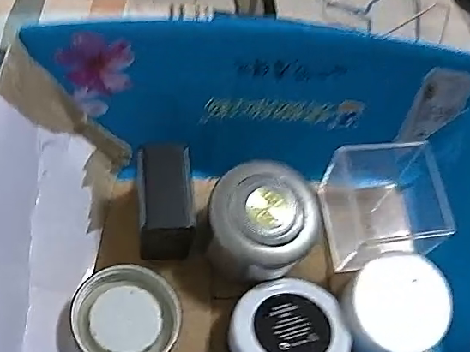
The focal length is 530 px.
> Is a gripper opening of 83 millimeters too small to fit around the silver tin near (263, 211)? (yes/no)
no
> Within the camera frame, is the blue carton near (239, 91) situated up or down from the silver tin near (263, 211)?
up
